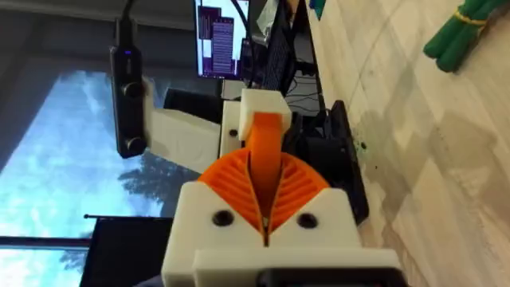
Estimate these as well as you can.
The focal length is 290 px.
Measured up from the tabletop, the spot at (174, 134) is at 242 millimeters.
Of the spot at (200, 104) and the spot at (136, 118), the spot at (200, 104) is lower.
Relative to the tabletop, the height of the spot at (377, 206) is 0 millimeters.
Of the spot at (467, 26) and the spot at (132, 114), the spot at (467, 26) is lower.
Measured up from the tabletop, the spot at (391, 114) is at 0 millimeters.
